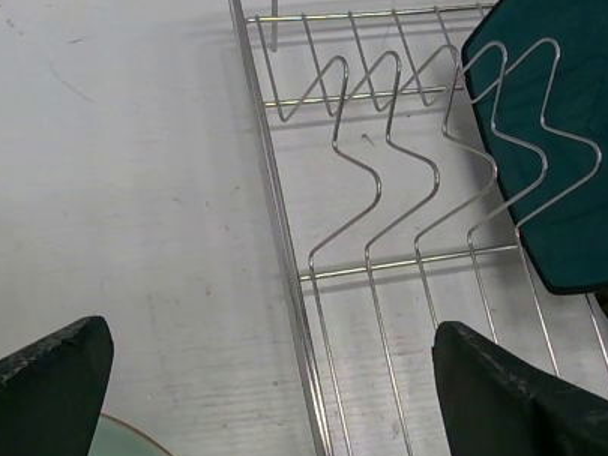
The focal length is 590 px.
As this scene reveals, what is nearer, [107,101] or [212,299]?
[212,299]

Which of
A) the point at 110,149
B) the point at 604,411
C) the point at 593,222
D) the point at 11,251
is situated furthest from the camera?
the point at 110,149

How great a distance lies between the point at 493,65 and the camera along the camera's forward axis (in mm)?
353

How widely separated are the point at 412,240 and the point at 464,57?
120 millimetres

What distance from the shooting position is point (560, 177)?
0.310m

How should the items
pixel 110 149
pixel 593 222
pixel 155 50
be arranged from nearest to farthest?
1. pixel 593 222
2. pixel 110 149
3. pixel 155 50

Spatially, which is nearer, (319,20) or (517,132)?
(517,132)

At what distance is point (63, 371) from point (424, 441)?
0.787 ft

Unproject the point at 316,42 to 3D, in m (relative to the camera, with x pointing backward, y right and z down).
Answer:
(-0.402, 0.008, -0.123)

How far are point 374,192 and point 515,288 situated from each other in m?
0.102

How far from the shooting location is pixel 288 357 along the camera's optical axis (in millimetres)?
320

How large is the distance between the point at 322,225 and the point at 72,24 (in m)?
0.211

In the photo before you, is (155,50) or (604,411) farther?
(155,50)

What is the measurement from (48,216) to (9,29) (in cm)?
13.7

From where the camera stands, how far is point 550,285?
1.030ft

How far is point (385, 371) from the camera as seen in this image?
32.3 centimetres

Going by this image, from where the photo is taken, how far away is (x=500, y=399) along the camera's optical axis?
0.329 feet

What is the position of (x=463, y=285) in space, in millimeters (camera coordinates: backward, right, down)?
(-348, 94, 34)

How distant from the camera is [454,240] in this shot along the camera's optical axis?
0.358 m

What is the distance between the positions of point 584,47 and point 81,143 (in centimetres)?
28.2

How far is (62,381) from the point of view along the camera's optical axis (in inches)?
4.64

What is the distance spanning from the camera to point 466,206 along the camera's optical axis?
36.5 cm

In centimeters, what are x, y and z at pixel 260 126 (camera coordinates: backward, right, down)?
(-32.0, -2.3, -5.4)
